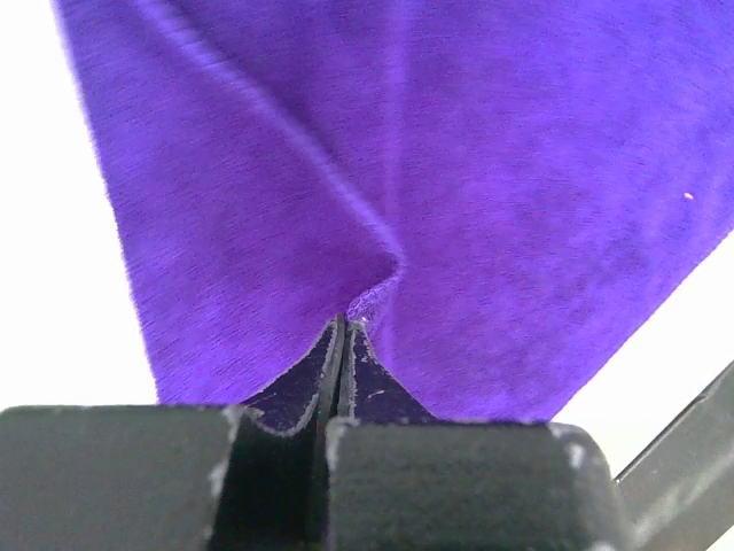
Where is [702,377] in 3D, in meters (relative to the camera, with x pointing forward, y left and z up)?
(0.252, -0.191, -0.056)

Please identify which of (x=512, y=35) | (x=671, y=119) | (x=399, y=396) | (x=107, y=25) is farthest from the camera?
(x=671, y=119)

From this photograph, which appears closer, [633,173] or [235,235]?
[235,235]

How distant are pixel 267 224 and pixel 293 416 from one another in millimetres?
104

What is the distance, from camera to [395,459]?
1.24 inches

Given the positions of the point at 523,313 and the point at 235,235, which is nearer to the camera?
the point at 235,235

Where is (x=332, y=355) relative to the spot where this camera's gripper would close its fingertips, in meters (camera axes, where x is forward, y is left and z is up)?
(-0.039, 0.002, -0.001)

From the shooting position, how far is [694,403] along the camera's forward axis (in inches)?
10.19

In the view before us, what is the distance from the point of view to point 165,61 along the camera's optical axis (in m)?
0.139

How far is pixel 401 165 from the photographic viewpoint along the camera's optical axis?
0.549 ft

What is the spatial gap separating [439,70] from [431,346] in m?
0.113

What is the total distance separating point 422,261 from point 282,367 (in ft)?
0.243

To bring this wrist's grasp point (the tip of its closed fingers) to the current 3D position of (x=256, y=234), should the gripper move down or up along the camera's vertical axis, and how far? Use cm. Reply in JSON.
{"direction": "up", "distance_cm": 3.4}

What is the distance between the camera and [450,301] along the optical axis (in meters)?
0.196

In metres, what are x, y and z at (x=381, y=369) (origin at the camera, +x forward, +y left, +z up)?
(0.102, -0.004, -0.021)

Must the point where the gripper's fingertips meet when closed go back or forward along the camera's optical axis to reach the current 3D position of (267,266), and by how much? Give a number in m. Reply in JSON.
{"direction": "forward", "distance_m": 0.022}

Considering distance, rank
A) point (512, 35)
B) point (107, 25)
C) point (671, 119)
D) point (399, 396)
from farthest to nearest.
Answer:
1. point (671, 119)
2. point (512, 35)
3. point (107, 25)
4. point (399, 396)

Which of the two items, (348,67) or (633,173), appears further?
(633,173)

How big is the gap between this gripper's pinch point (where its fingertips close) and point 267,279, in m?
0.043

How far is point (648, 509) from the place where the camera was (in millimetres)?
286

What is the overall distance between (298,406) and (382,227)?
107 mm

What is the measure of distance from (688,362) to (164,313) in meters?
0.267

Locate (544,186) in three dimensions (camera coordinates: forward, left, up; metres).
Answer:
(0.184, -0.073, 0.038)

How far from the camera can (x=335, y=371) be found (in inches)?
3.95

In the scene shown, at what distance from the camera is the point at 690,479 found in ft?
0.926

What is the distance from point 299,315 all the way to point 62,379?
95 millimetres

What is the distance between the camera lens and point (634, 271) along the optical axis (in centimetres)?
21.1
